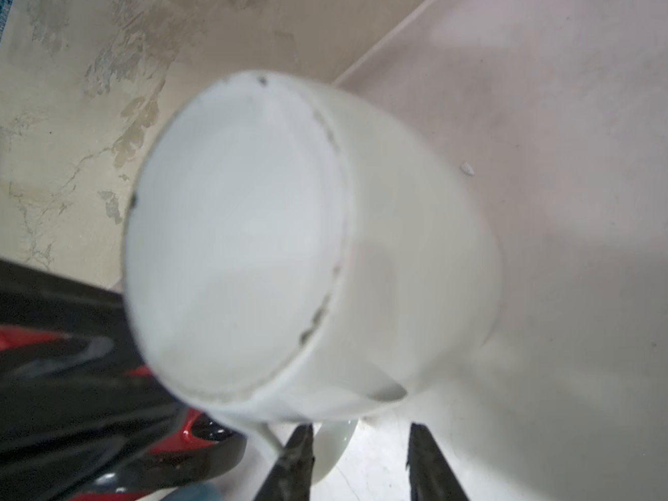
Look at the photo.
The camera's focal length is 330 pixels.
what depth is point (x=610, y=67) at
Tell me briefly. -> The camera is separated from point (x=610, y=67) by 4.6 inches.
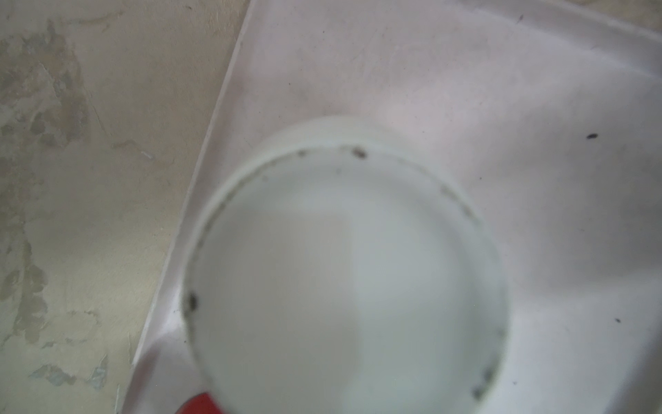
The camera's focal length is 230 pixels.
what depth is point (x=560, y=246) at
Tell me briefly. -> The camera is separated from point (x=560, y=246) by 4.9 inches.
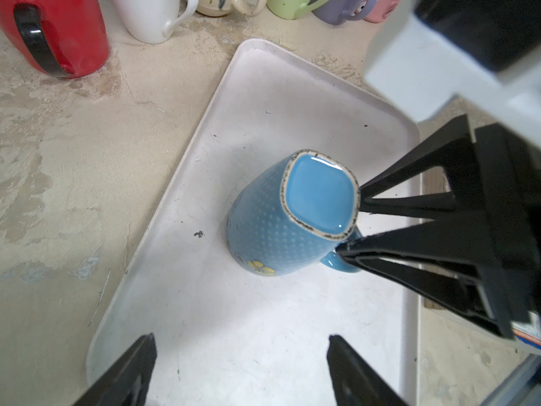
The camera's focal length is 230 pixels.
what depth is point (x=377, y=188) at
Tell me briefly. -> The camera is separated from point (x=377, y=188) by 6.5 inches.
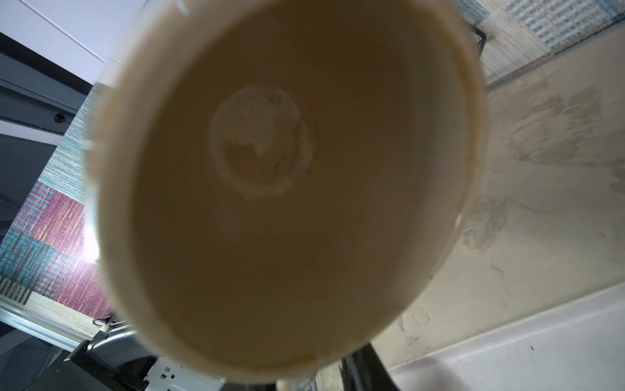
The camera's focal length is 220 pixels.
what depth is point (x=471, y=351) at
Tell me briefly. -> The camera is separated from point (x=471, y=351) by 10.0 inches.
